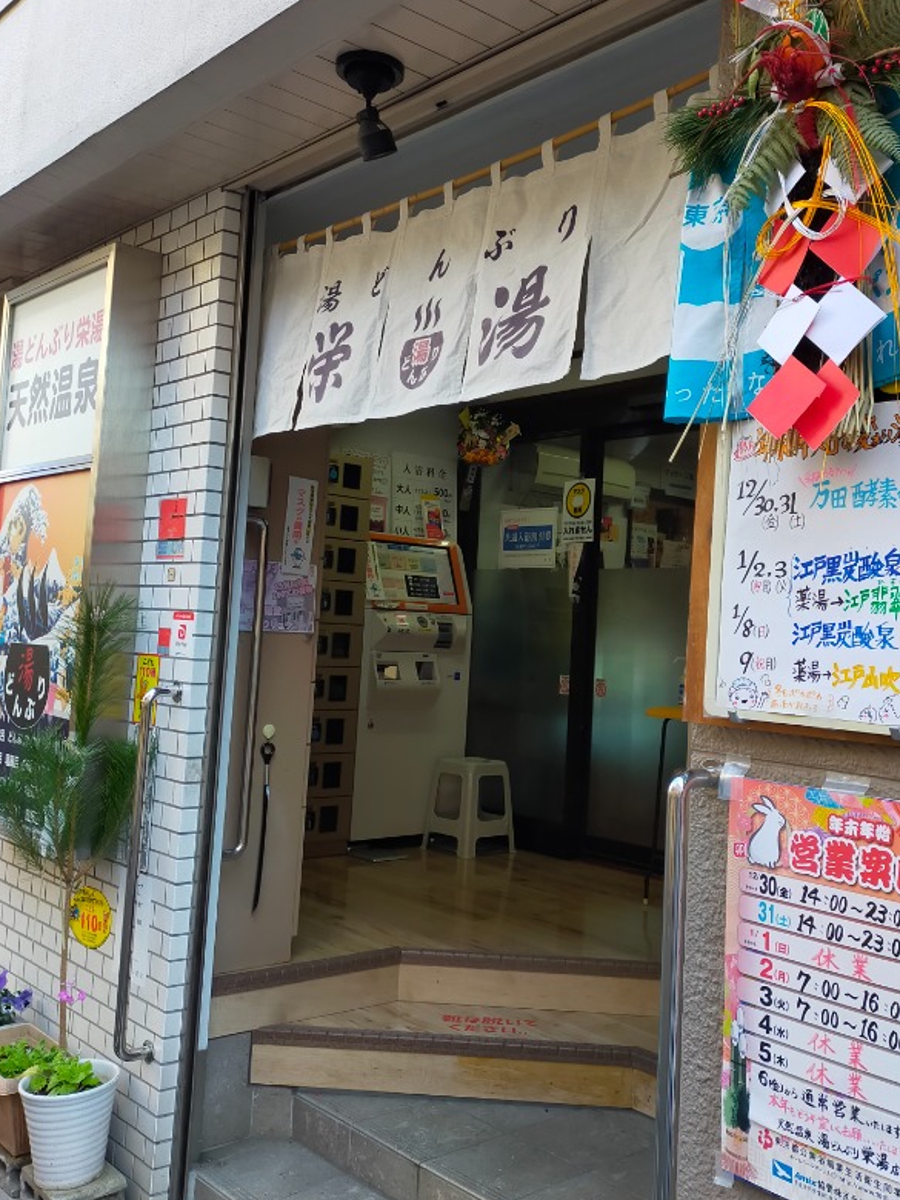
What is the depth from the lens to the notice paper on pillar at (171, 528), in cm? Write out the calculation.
Edges: (173, 496), (170, 561)
Physical size across the view ≈ 24.7 cm
Size in pixels = √((173 - 170)² + (561 - 496)²) = 65 px
Focal length ≈ 1120 px
Depth = focal length × physical size / size in pixels = 1120 × 24.7 / 65 = 425.6 cm
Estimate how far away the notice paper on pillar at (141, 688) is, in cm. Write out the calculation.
Edges: (143, 654), (136, 723)
Physical size across the view ≈ 27.0 cm
Size in pixels = √((143 - 136)² + (723 - 654)²) = 69 px
Depth = focal length × physical size / size in pixels = 1120 × 27.0 / 69 = 438.3 cm
